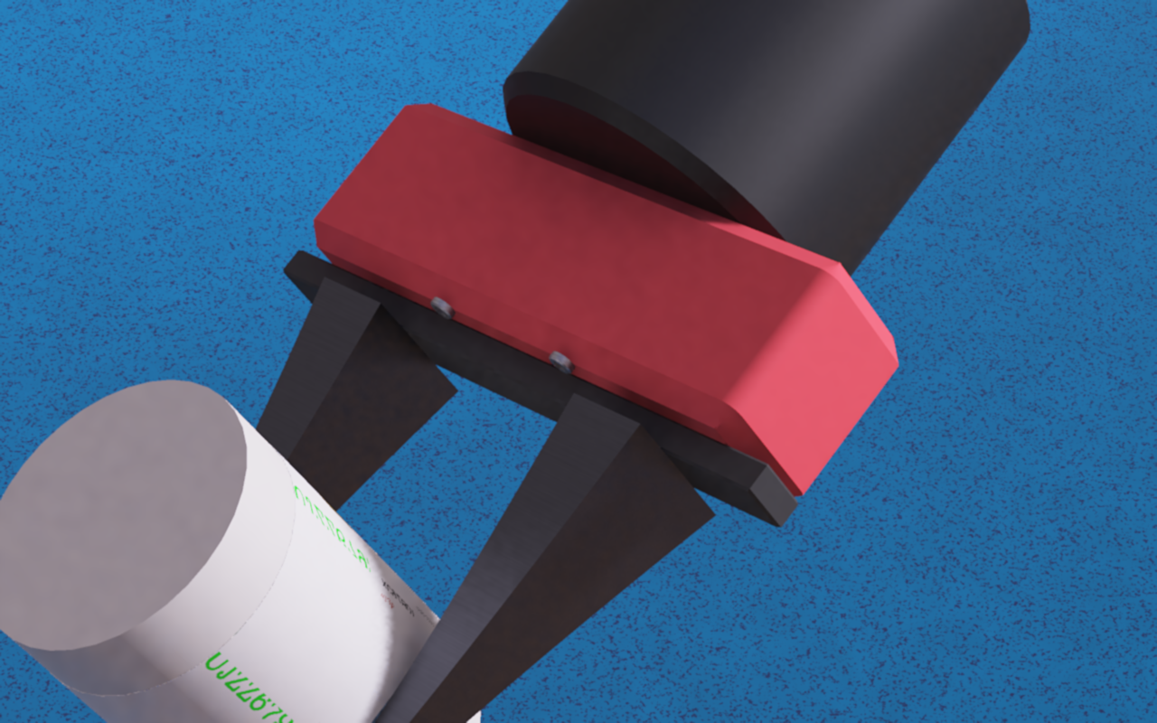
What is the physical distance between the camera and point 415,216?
64.0cm

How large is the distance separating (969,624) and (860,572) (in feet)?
0.306

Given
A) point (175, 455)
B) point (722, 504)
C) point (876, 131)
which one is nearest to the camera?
point (175, 455)

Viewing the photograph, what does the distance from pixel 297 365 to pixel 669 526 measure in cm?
8.5

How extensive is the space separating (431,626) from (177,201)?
2.271m

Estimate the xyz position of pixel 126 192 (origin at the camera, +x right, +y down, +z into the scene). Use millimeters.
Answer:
(-383, -144, 2855)

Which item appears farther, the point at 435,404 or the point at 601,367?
the point at 435,404

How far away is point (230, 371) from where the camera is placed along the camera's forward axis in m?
2.660

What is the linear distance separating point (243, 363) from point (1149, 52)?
3.144 feet

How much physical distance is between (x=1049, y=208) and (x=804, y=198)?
2.333 metres

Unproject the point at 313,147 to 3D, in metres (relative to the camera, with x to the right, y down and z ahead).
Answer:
(-0.230, -0.185, 2.924)

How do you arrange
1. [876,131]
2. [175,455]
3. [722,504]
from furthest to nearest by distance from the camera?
1. [722,504]
2. [876,131]
3. [175,455]

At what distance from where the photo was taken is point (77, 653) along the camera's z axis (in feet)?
1.814

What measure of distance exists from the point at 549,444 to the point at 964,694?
1844mm

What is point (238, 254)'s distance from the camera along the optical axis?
2790 mm

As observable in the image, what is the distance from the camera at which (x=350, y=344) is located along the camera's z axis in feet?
2.068

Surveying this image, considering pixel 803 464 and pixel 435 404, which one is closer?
pixel 803 464

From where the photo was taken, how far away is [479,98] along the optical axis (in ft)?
9.848

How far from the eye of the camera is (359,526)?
2515 millimetres

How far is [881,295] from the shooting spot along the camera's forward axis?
278.8 centimetres

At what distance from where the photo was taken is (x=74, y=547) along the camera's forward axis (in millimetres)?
567

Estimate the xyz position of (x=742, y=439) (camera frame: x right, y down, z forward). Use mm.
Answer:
(28, 13, 578)

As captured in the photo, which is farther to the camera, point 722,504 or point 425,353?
point 722,504
